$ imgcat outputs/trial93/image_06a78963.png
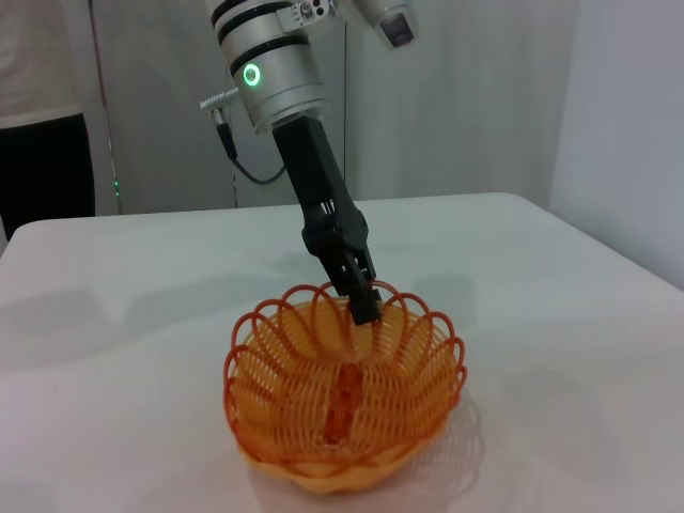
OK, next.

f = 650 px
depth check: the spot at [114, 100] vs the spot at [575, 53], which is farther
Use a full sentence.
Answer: Between the spot at [114, 100] and the spot at [575, 53], the greater distance from the camera belongs to the spot at [114, 100].
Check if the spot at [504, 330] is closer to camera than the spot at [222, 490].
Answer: No.
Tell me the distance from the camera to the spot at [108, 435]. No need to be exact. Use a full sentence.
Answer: The spot at [108, 435] lies at roughly 39 cm from the camera.
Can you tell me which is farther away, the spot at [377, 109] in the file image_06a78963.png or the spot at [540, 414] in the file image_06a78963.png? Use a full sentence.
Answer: Seen from the camera, of the spot at [377, 109] in the file image_06a78963.png and the spot at [540, 414] in the file image_06a78963.png the further one is the spot at [377, 109] in the file image_06a78963.png.
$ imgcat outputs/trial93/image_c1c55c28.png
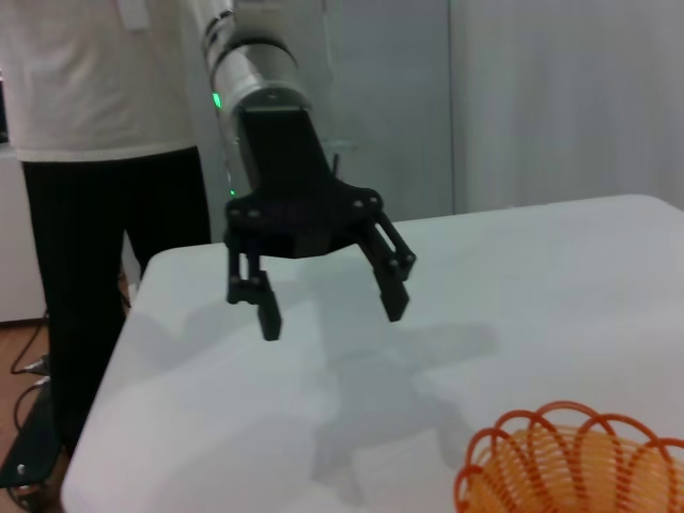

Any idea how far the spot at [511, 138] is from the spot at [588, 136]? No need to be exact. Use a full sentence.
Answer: The spot at [511, 138] and the spot at [588, 136] are 32 cm apart.
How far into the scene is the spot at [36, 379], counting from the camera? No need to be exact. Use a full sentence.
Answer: Relative to the camera, the spot at [36, 379] sits at a depth of 154 cm.
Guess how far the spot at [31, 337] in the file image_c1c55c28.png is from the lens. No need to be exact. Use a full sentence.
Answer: The range from the camera to the spot at [31, 337] in the file image_c1c55c28.png is 173 cm.
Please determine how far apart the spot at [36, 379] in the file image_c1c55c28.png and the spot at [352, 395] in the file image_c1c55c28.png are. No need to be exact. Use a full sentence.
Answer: The segment joining the spot at [36, 379] in the file image_c1c55c28.png and the spot at [352, 395] in the file image_c1c55c28.png has a length of 132 cm.
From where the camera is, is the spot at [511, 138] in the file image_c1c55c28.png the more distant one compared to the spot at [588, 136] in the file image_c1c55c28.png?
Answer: Yes.
